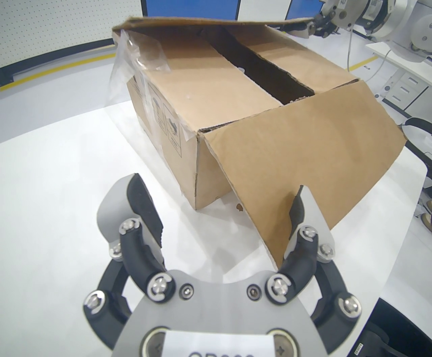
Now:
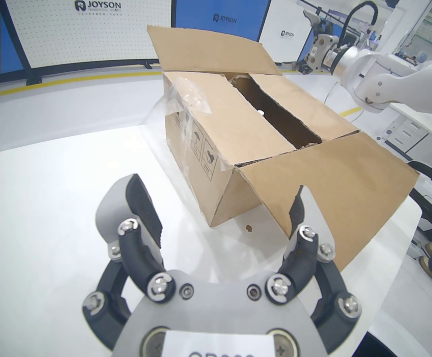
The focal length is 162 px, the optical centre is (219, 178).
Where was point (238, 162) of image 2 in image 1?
[204, 127]
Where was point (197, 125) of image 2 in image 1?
[152, 88]
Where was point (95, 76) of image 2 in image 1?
[67, 64]
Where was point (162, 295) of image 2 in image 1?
on the gripper
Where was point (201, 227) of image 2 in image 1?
[186, 212]
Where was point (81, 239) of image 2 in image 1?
[51, 243]
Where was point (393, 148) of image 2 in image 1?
[391, 106]
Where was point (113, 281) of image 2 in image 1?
on the gripper
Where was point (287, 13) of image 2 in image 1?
out of view
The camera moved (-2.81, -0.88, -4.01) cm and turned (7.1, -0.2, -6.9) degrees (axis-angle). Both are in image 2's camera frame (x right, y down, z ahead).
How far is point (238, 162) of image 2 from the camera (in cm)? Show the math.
In image 1: (204, 127)
Lens distortion: small
Without the rotation = (204, 127) rotated by (-7.1, 0.2, 6.9) degrees = (210, 147)
Disparity in x = 210 − 238 = -28 px
Pixels from centre = 210 − 219 = -9 px
Depth = (focal length × move right − pixels from centre × move ahead) ÷ disparity = (162 × (-2.81) − (-9) × (-4.01)) ÷ (-28) = (-455.22 − 36.09) ÷ (-28) = -491.31 ÷ (-28) = 17.5 cm
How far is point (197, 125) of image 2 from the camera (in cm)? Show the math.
In image 1: (152, 88)
Lens distortion: small
Without the rotation = (152, 88) rotated by (-7.1, 0.2, 6.9) degrees = (166, 106)
Disparity in x = 166 − 197 = -31 px
Pixels from centre = 166 − 219 = -53 px
Depth = (focal length × move right − pixels from centre × move ahead) ÷ disparity = (162 × (-2.81) − (-53) × (-4.01)) ÷ (-31) = (-455.22 − 212.53) ÷ (-31) = -667.75 ÷ (-31) = 21.5 cm
